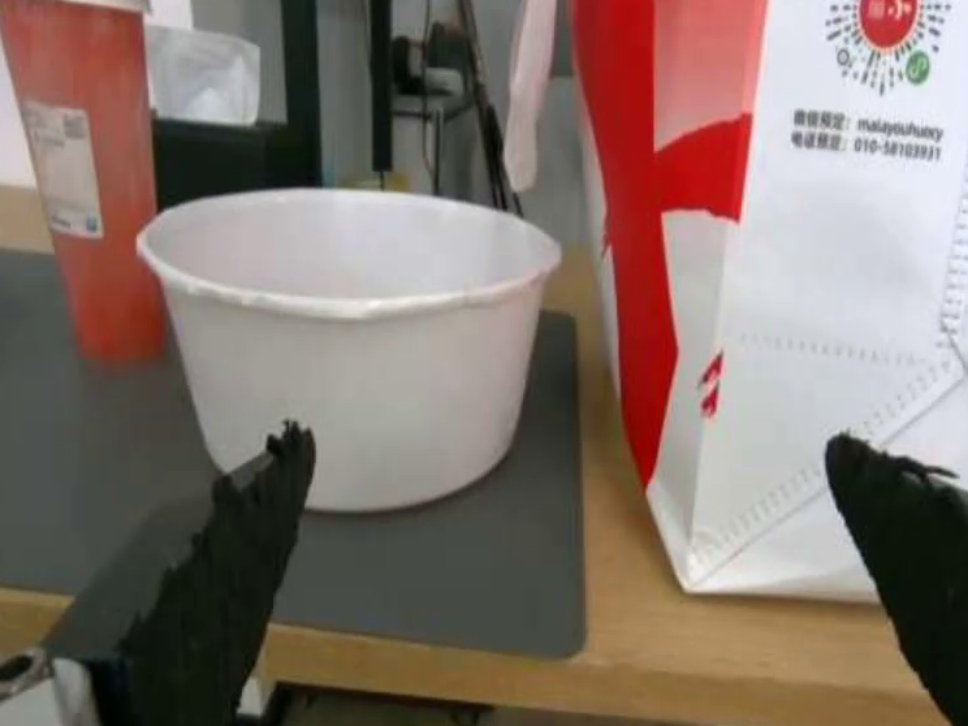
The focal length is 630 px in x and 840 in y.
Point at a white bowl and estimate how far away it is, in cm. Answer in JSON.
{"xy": [368, 318], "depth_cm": 27.3}
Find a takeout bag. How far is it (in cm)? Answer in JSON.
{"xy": [868, 194], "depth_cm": 25.0}
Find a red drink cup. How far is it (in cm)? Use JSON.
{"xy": [74, 44], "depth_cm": 37.1}
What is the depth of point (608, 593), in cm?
31.1
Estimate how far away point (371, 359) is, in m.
0.29
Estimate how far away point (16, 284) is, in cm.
54.8
